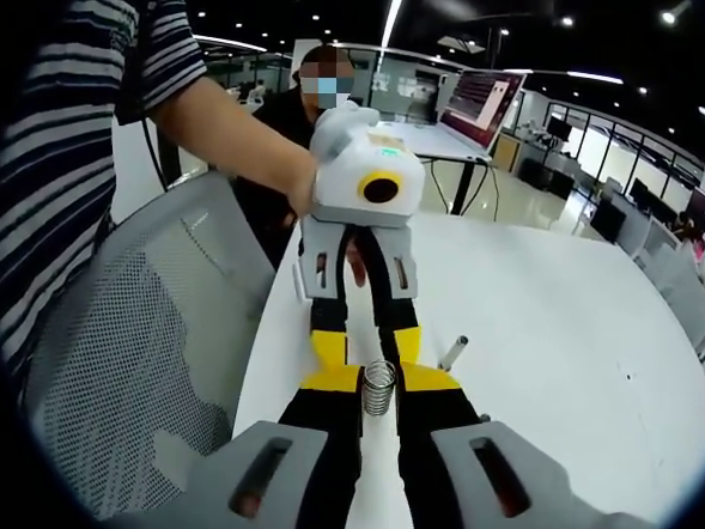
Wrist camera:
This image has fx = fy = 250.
camera to pixel (438, 310) longer than camera to pixel (584, 235)? (Y/N) N
Is pixel (557, 214) nearer the camera than pixel (371, 201) is? (Y/N) N
Estimate, in the real 3D scene, the distance from pixel (438, 310) to pixel (327, 271). 0.22 metres
How far apart are pixel (526, 131) and pixel (371, 201) in real space, point to point? 5.87 metres
For this image, determine the depth of pixel (327, 271). 0.17 metres
